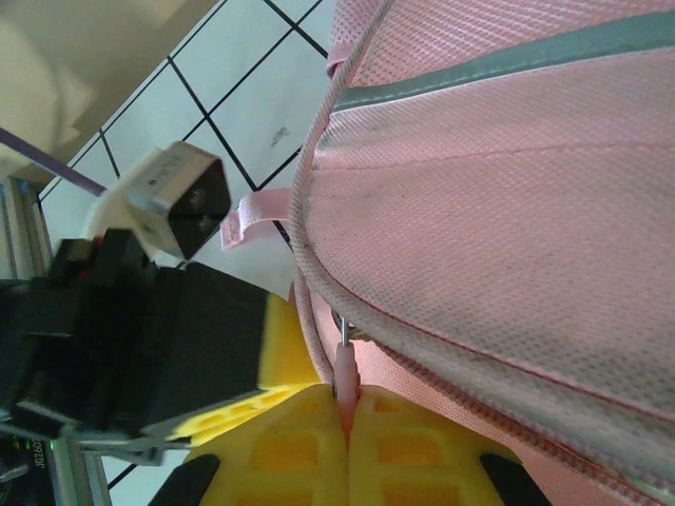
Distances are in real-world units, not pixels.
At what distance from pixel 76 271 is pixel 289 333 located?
0.243 ft

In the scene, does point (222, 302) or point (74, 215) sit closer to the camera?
point (222, 302)

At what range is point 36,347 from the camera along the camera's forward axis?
11.6 cm

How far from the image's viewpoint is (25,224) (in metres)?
0.44

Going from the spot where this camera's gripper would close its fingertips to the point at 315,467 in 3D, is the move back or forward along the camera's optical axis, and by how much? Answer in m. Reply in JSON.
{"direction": "back", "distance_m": 0.032}

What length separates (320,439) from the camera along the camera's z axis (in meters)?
0.07

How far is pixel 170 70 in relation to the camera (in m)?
0.39

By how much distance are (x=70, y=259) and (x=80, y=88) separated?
40.0 centimetres

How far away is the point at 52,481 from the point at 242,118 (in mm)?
300

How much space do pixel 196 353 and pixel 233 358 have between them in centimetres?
1.3

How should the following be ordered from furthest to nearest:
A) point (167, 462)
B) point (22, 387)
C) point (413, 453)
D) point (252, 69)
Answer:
1. point (252, 69)
2. point (167, 462)
3. point (22, 387)
4. point (413, 453)

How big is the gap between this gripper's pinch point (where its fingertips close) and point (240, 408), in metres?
0.06

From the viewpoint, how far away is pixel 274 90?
12.40 inches

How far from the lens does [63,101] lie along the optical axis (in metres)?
0.44

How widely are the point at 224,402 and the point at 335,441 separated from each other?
77mm

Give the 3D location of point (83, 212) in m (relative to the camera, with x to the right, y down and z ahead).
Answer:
(-0.238, -0.042, 0.388)

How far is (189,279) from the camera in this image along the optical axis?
0.15m

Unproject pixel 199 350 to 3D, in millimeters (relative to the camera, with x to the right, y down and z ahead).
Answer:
(-47, 32, 141)

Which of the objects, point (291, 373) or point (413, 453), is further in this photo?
point (291, 373)

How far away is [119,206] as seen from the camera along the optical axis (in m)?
0.18

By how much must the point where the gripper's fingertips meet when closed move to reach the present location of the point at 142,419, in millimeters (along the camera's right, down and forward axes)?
(-64, 17, 39)

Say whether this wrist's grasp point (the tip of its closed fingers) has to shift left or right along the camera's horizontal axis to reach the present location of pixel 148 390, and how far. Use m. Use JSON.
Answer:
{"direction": "left", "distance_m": 0.064}

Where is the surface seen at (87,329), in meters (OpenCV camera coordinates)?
(-0.075, 0.022, 0.124)

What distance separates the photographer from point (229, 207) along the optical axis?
8.89 inches

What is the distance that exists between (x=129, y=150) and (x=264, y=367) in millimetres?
324

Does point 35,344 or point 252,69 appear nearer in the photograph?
point 35,344

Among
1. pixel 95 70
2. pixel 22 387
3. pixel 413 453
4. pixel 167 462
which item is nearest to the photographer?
pixel 413 453
